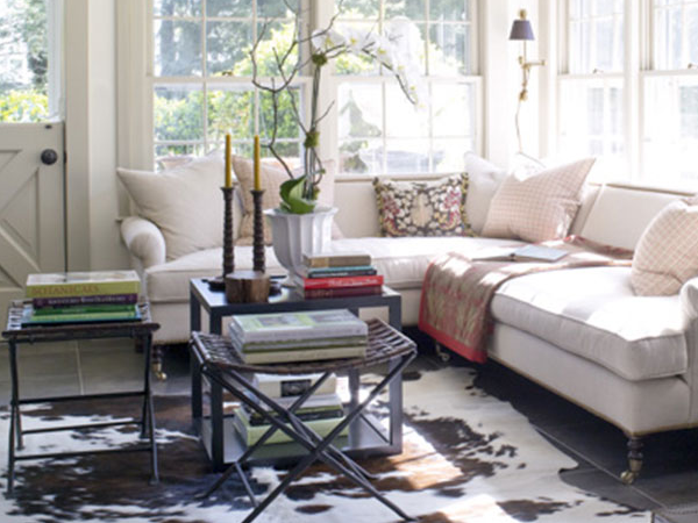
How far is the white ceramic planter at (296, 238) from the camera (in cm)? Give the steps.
Edge pixels: (265, 216), (334, 216)
Real span ≈ 23.9 cm
Span in pixels = 334 - 265 = 69 px
Focal length ≈ 1170 px
Depth = focal length * real span / span in pixels = 1170 * 23.9 / 69 = 405.3 cm
